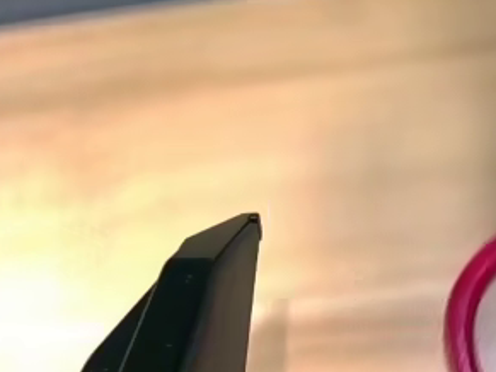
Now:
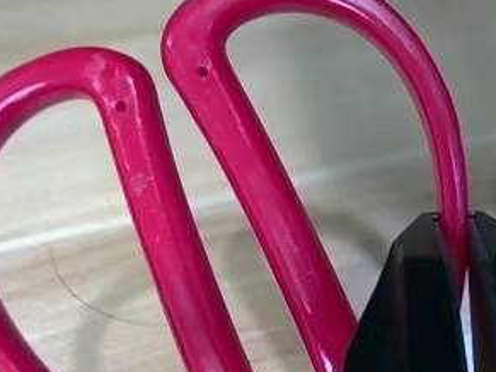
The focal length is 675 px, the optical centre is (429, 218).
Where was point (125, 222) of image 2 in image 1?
[278, 299]
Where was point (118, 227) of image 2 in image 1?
[270, 305]
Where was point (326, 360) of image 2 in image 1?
on the gripper
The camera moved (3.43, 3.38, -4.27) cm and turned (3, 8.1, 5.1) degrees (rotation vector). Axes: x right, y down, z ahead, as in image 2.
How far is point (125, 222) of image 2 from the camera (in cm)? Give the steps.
Match in image 1: (278, 299)
Lens distortion: small
Corrected for the turn = (278, 299) rotated by (-3, -8.1, -5.1) degrees = (182, 358)
Parallax in y = 358 - 222 = 136 px
Pixels from centre = 358 - 218 = 140 px
Depth = (focal length * move down - pixels from centre * move ahead) / parallax = (675 * 3.38 - 140 * (-4.27)) / 136 = (2281.5 - (-597.8)) / 136 = 2879.3 / 136 = 21.2 cm
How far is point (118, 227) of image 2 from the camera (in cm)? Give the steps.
Match in image 1: (270, 305)
Lens distortion: small
Corrected for the turn = (270, 305) rotated by (-3, -8.1, -5.1) degrees = (174, 365)
Parallax in y = 365 - 227 = 138 px
Pixels from centre = 365 - 218 = 147 px
Depth = (focal length * move down - pixels from centre * move ahead) / parallax = (675 * 3.38 - 147 * (-4.27)) / 138 = (2281.5 - (-627.69)) / 138 = 2909.19 / 138 = 21.1 cm
